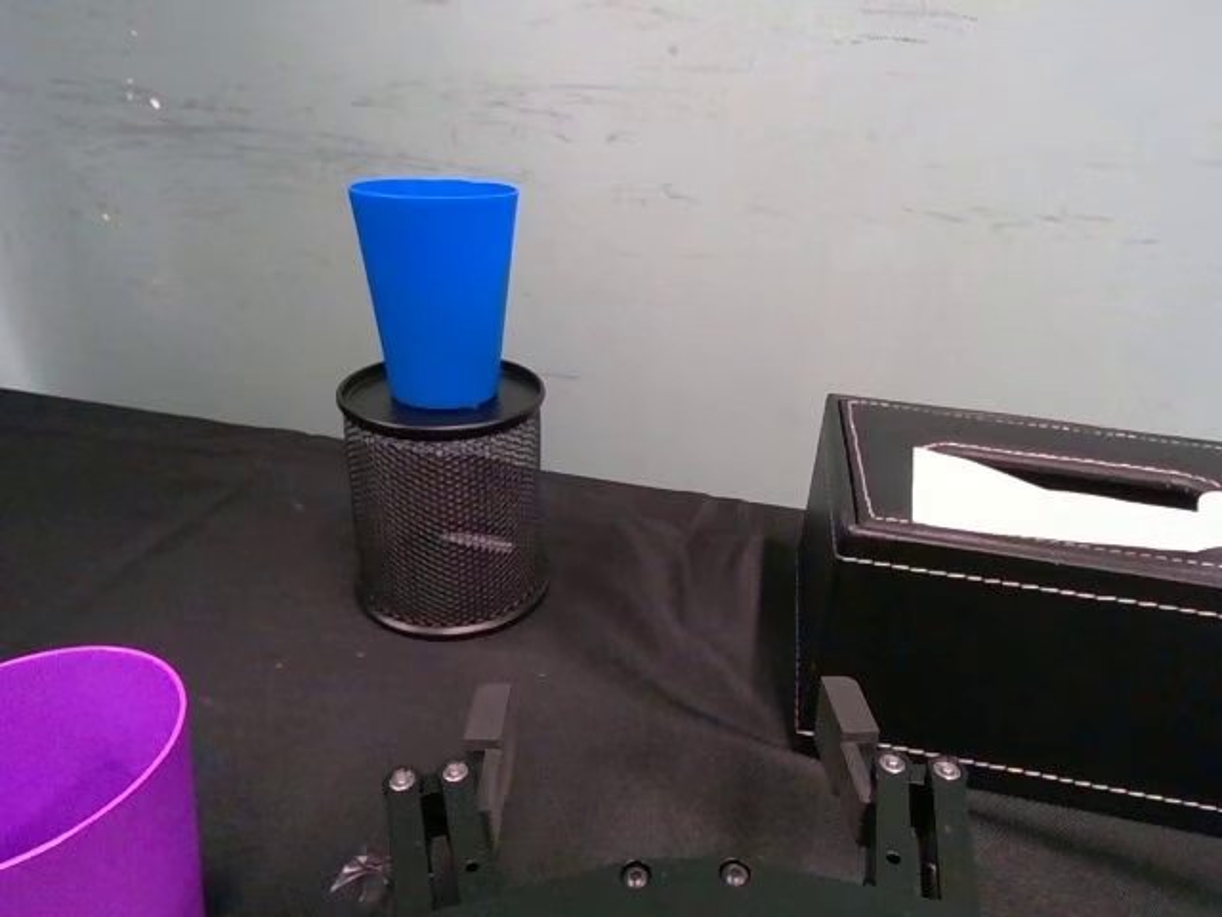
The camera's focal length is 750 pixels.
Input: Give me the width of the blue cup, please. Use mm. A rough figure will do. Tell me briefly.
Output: That'd be about 50 mm.
